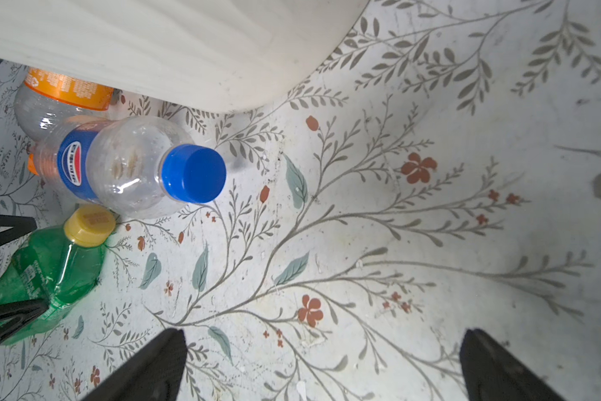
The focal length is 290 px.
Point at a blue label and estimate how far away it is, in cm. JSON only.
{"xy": [72, 152], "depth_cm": 17.8}
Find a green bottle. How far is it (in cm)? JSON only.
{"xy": [55, 266], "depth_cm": 23.9}
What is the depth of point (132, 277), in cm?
24.0
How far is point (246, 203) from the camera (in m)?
0.184
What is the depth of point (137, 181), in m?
0.160
